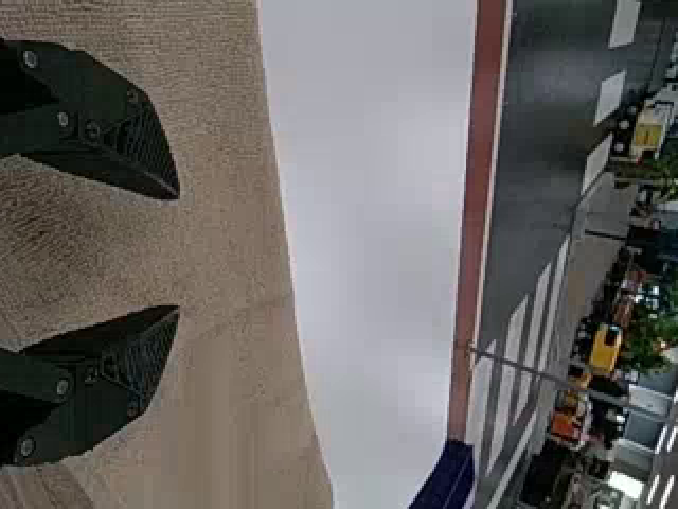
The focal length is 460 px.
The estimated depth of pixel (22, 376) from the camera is 11.3 cm.
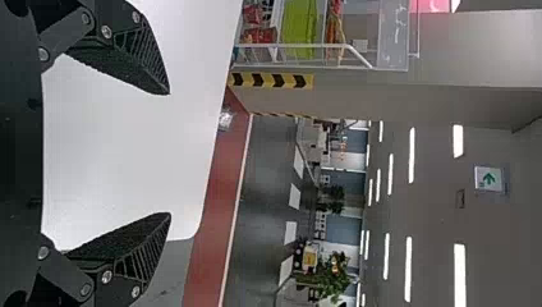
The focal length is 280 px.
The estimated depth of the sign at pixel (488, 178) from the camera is 275.1 cm.
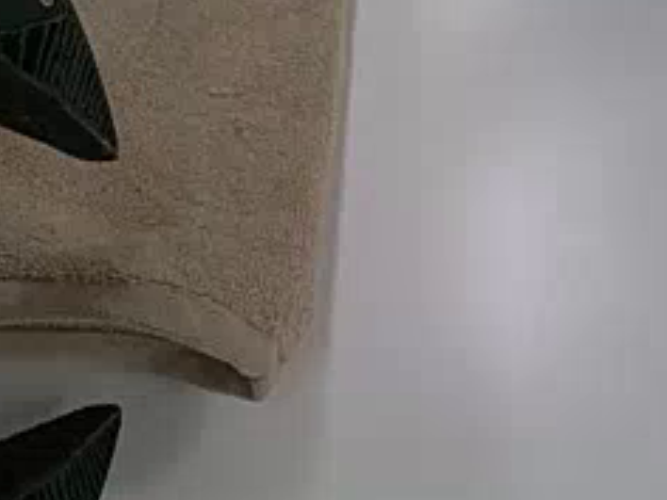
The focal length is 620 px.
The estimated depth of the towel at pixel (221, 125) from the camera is 24.9 cm.
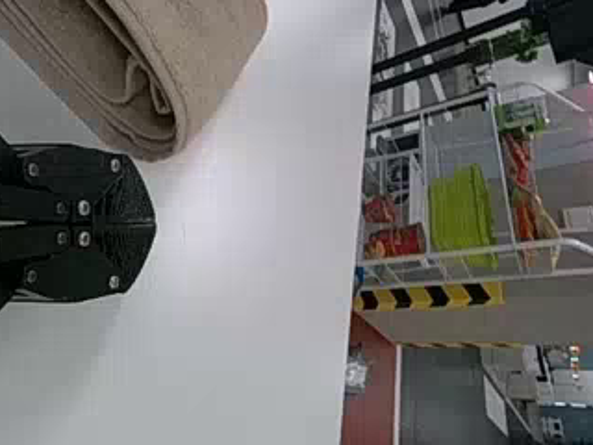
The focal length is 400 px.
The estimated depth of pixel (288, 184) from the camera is 38.4 cm.
